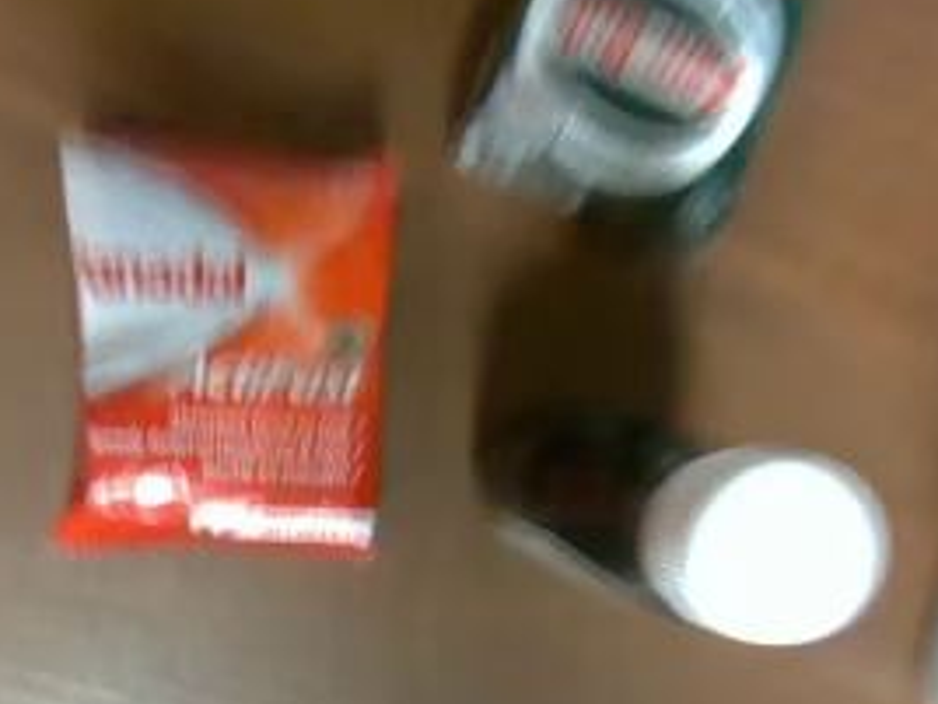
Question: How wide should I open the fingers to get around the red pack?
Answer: roughly 61 mm

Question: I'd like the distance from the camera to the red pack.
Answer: roughly 231 mm

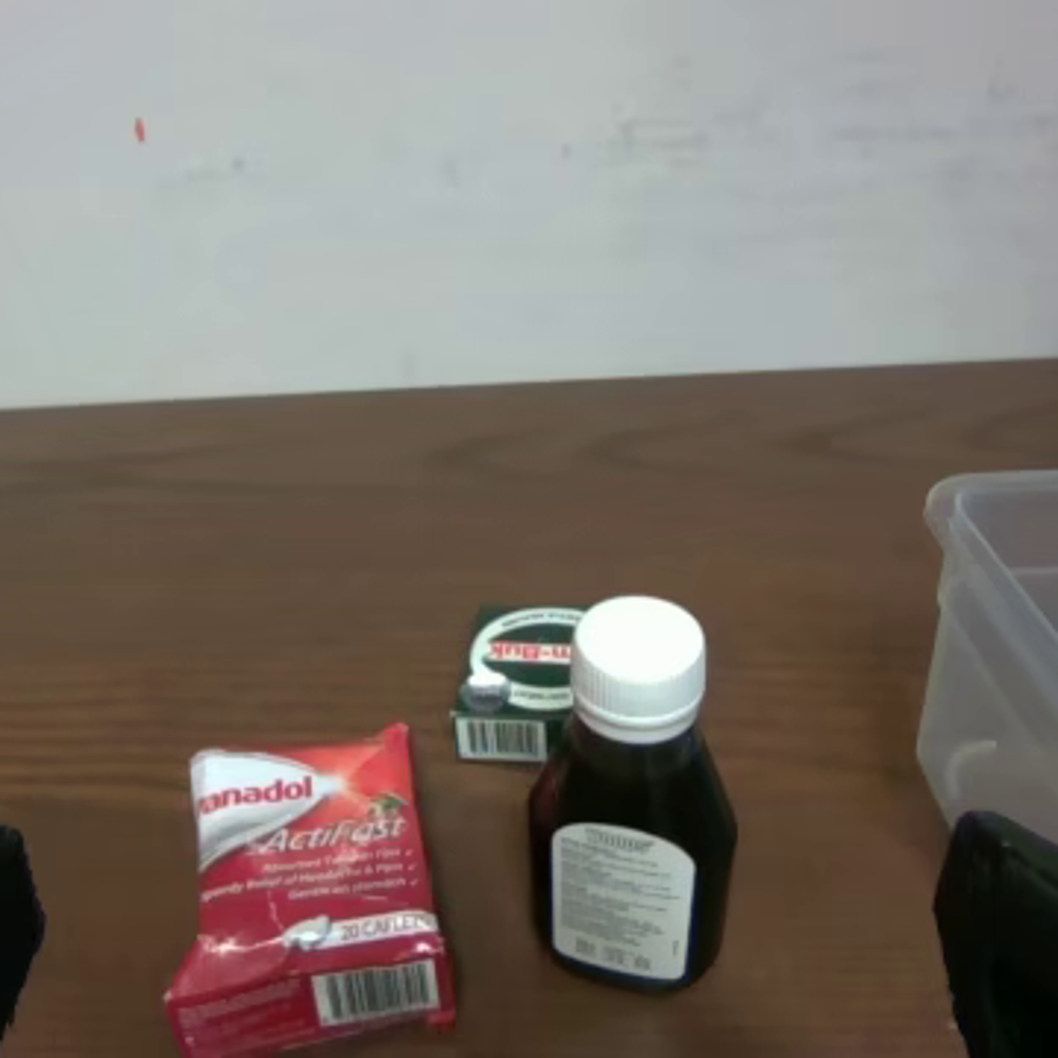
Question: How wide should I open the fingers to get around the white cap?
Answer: roughly 29 mm

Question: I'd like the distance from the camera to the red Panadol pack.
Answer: roughly 237 mm

